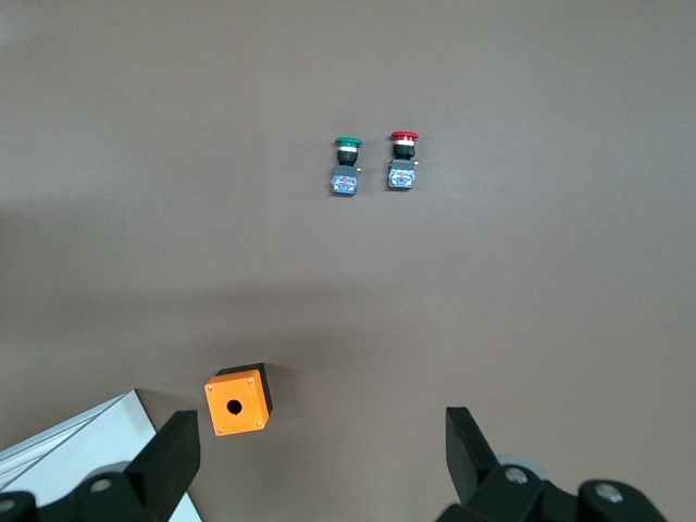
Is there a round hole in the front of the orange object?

Yes, it has a dark round hole in its front.

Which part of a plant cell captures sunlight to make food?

The chloroplast

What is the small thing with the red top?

It looks like a push button switch with its wiring base attached.

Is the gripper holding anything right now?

No, nothing

If I'm looking through this camera, how far away is the orange box @ column 238, row 399?

Its depth is about 23.3 inches.

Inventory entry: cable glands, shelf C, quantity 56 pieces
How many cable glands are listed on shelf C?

56 pieces

